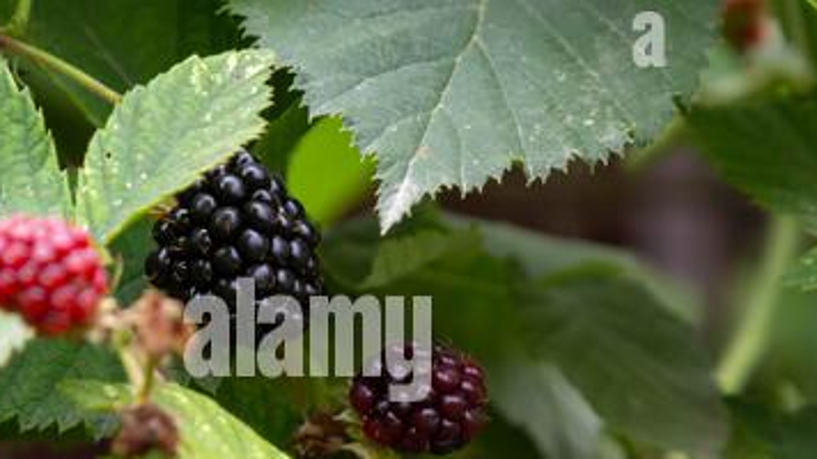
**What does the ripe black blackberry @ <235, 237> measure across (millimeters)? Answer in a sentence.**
The physical width of the ripe black blackberry @ <235, 237> comes out to 20 millimeters.

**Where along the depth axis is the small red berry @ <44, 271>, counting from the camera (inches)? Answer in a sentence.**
In camera coordinates, the small red berry @ <44, 271> has a depth of 12.2 inches.

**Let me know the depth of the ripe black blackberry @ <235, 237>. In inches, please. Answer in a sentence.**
The ripe black blackberry @ <235, 237> appears at a camera distance of 14.0 inches.

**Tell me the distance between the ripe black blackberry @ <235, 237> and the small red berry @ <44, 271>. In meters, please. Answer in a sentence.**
The segment joining the ripe black blackberry @ <235, 237> and the small red berry @ <44, 271> has a length of 0.050 meters.

